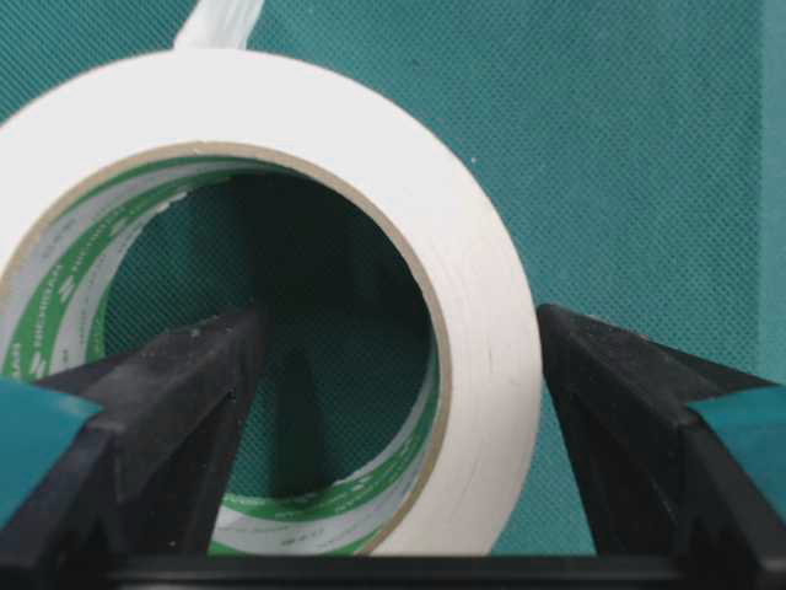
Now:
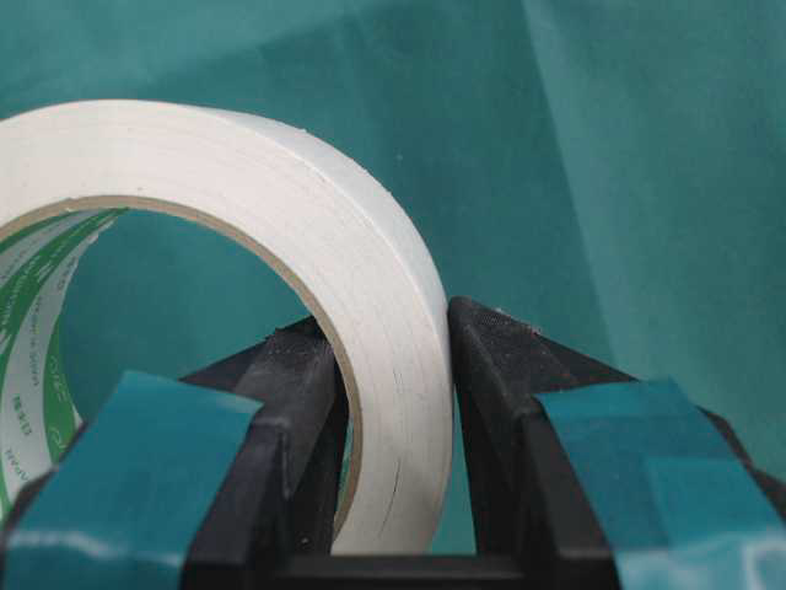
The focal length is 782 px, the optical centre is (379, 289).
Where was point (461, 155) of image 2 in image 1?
[652, 215]
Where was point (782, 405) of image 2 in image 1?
out of view
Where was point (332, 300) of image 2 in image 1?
moved
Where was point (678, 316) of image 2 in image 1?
out of view
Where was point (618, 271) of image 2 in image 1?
out of view
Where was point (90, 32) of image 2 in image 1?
out of view
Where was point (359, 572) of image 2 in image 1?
on the gripper
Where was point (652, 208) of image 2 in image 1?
out of view
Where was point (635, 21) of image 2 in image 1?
out of view
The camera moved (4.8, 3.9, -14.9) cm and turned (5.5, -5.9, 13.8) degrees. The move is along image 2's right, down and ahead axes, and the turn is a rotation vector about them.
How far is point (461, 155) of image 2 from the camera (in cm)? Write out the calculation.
Match in image 1: (652, 215)
Lens distortion: small
Corrected for the turn = (652, 215) rotated by (-5.5, 5.9, -13.8) degrees = (725, 213)
Disparity in x = 725 - 461 = 264 px
Pixels from centre = 725 - 379 = 346 px
Depth = (focal length * move right - pixels from centre * move ahead) / disparity = (782 * 4.8 - 346 * (-14.9)) / 264 = (3753.6 - (-5155.4)) / 264 = 8909 / 264 = 33.7 cm
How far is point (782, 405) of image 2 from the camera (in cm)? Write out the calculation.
Match in image 1: out of view, so can't triangulate
Depth by eye ≈ 31.8 cm
